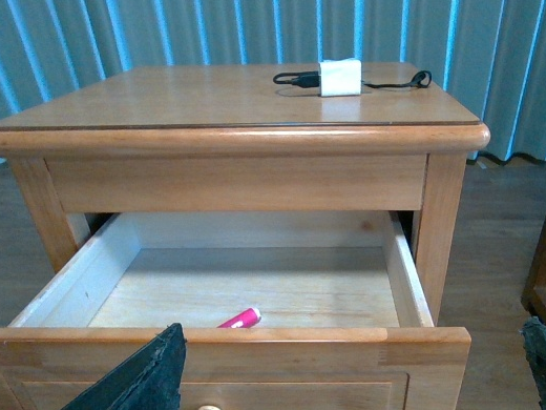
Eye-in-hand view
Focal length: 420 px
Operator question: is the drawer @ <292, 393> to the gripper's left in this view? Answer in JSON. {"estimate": true}
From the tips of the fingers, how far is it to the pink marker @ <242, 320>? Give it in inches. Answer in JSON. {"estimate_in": 13.2}
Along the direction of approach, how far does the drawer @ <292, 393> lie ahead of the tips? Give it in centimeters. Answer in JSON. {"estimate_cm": 12.8}
